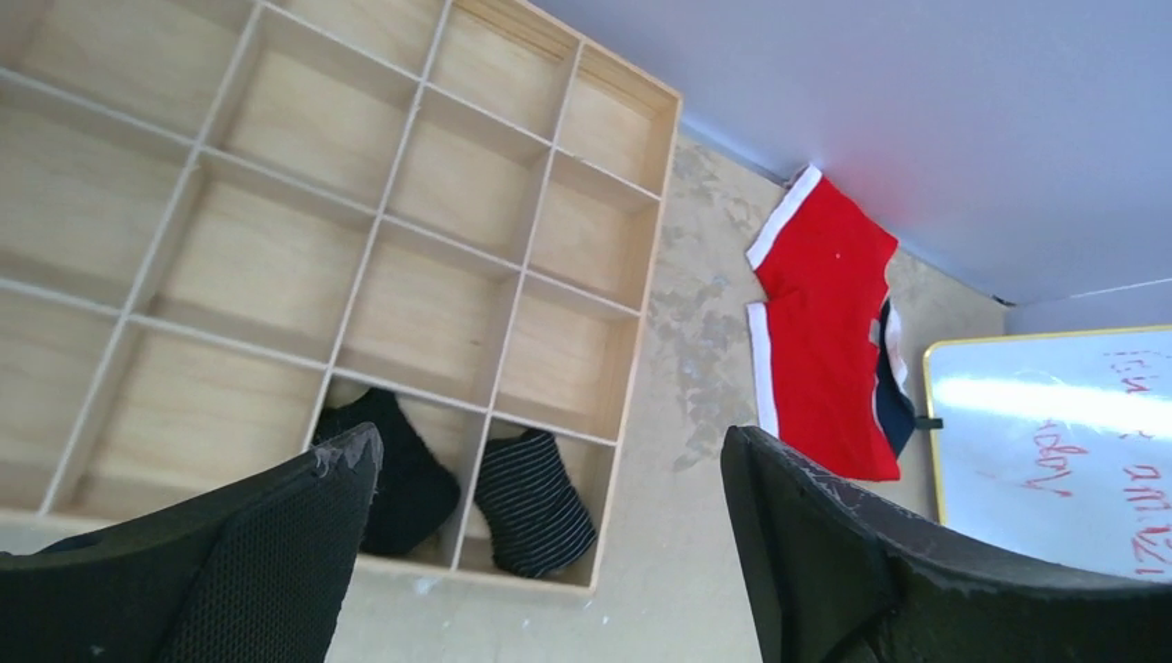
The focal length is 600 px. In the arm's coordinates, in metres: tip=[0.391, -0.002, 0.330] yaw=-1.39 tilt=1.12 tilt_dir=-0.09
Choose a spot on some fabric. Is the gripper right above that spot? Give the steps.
Fabric: pixel (531, 504)
Going straight down, the gripper lands at: (368, 457)
Gap right in the picture ≈ 0.107 m
Gap up in the picture ≈ -0.033 m
Picture right, in the arm's axes = (cos(yaw), sin(yaw)) = (cos(-1.39), sin(-1.39)) = (0.180, -0.984)
Picture up, in the arm's axes = (-sin(yaw), cos(yaw)) = (0.984, 0.180)
Move = gap right × picture right + gap up × picture up = 0.107 × (0.180, -0.984) + (-0.033) × (0.984, 0.180) = (-0.013, -0.111) m
New position = tip + move = (0.391, -0.002) + (-0.013, -0.111) = (0.378, -0.113) m
Distance to move = √((-0.013)² + (-0.111)²) = 0.112 m
Lined up (within 0.02 m)? 0.112 ≥ 0.02, so no
